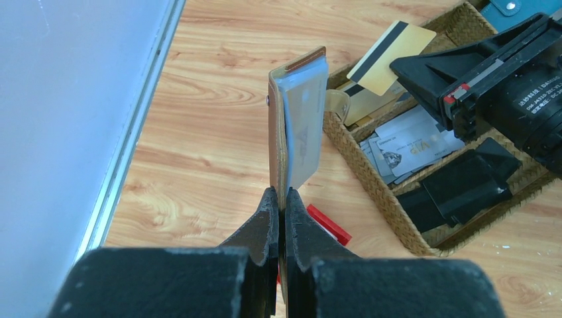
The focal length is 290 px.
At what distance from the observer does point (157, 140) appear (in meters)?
0.426

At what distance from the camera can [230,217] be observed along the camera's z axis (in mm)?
388

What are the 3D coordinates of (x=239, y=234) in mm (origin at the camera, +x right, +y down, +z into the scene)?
(-14, 22, 89)

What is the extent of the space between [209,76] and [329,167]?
0.237 m

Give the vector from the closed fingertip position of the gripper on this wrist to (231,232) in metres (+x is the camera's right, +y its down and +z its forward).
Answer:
(-0.071, 0.076, 0.232)

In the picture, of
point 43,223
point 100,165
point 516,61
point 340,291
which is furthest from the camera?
point 100,165

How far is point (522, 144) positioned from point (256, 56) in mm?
367

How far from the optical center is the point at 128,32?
44.2 cm

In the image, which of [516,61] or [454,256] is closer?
[516,61]

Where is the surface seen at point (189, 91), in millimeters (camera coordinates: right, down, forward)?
(-151, -111, 447)

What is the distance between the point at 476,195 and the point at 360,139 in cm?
16.2

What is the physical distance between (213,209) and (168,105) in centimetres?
18.1

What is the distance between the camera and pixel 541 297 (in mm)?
338

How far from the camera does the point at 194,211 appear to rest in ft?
1.288

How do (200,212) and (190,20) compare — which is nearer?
(200,212)

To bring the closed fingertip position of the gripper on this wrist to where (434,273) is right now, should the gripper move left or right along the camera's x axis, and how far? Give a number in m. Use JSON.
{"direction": "right", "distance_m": 0.019}

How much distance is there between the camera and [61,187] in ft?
1.225

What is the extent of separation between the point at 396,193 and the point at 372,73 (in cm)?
16.2

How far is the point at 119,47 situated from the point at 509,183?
588mm

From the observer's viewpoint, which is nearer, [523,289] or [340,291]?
[340,291]

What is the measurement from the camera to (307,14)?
1.559 feet

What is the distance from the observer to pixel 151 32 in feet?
1.602

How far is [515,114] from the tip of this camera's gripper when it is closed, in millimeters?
190

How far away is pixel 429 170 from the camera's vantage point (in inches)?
14.68

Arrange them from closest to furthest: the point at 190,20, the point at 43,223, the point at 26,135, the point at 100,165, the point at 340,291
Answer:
the point at 340,291 < the point at 26,135 < the point at 43,223 < the point at 100,165 < the point at 190,20

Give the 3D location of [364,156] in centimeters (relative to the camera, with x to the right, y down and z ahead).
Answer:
(9.2, -0.7, 33.7)

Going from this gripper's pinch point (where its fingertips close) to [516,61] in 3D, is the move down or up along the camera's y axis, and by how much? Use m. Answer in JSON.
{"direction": "up", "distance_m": 0.091}
